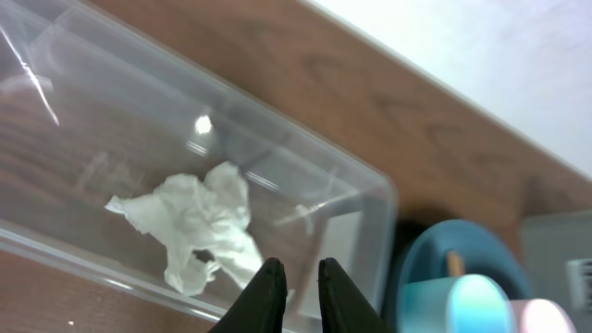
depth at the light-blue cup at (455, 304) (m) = 0.239
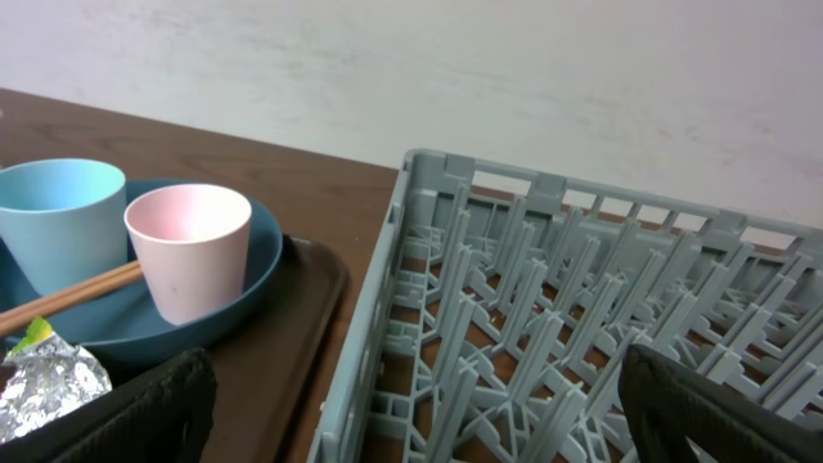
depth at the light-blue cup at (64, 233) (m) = 0.255
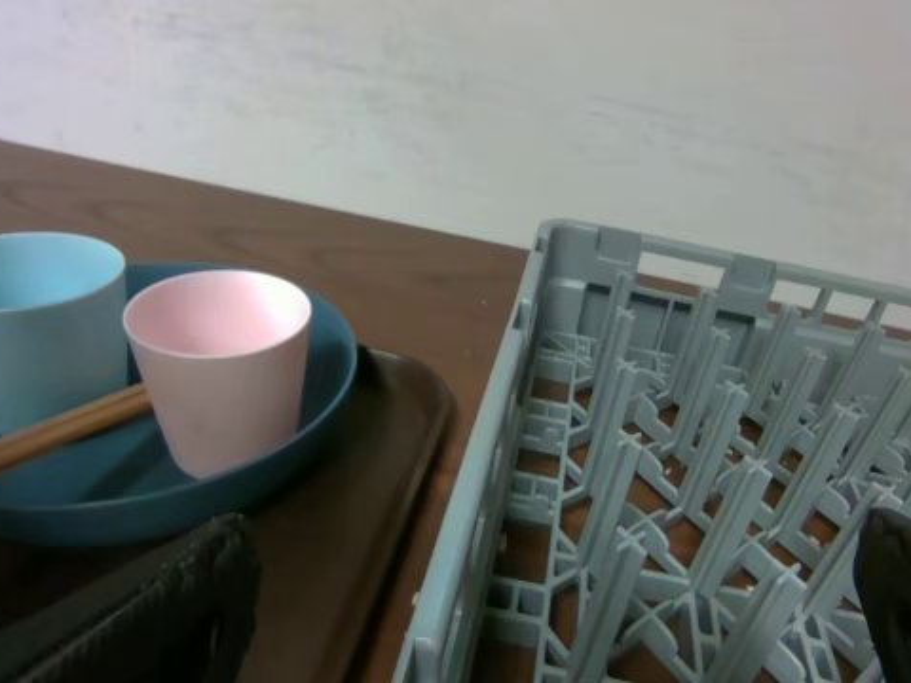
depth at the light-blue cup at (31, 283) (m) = 0.295
